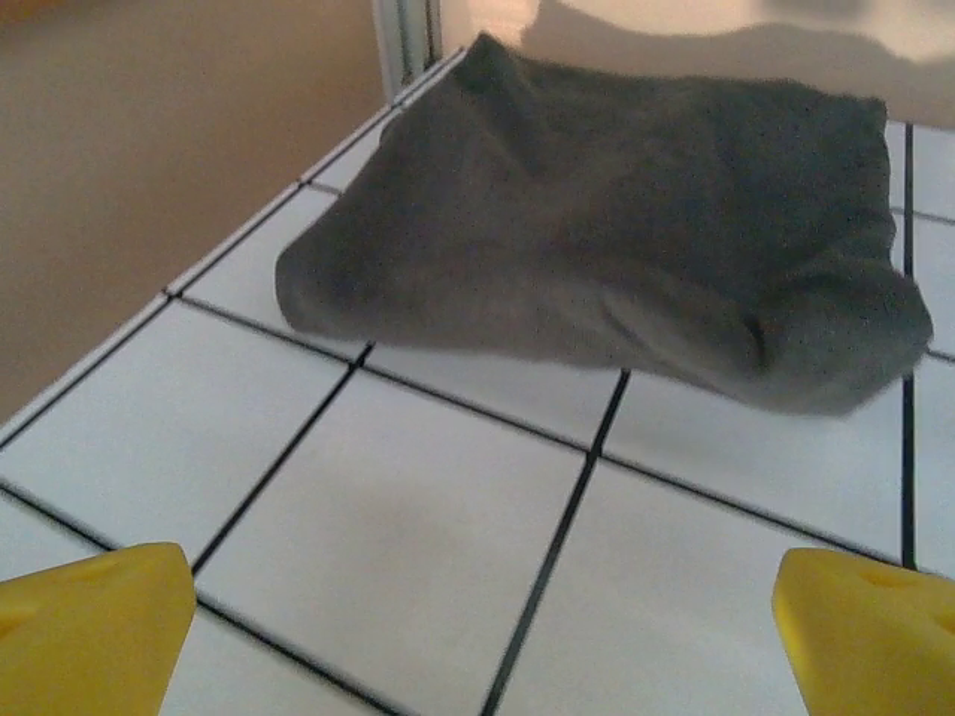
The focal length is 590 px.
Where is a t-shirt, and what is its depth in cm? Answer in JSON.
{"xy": [627, 245], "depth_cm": 21.1}
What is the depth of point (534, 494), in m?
0.20
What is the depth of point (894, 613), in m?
0.07
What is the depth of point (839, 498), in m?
0.19
